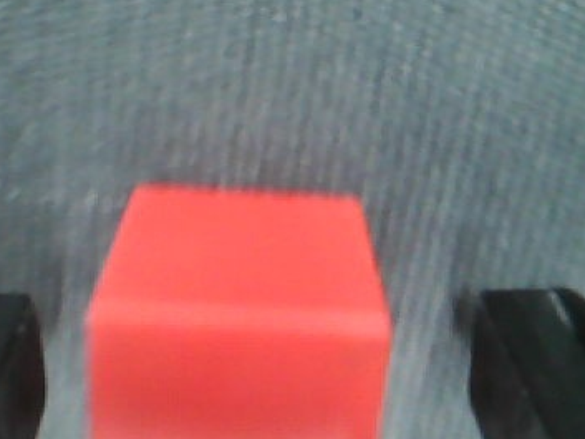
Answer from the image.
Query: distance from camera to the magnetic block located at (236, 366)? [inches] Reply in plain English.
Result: It's about 3.6 inches away.
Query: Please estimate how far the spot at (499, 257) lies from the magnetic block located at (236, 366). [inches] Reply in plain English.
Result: ~1.7 inches
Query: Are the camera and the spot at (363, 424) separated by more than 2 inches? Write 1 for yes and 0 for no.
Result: 1
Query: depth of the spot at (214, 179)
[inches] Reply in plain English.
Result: Roughly 4.4 inches from the viewpoint.
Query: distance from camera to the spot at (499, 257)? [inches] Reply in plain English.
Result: About 4.6 inches.
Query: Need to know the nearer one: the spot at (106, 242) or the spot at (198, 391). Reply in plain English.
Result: Going with the spot at (198, 391).
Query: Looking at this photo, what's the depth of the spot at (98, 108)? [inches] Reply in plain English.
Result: The camera is 4.1 inches from the spot at (98, 108).
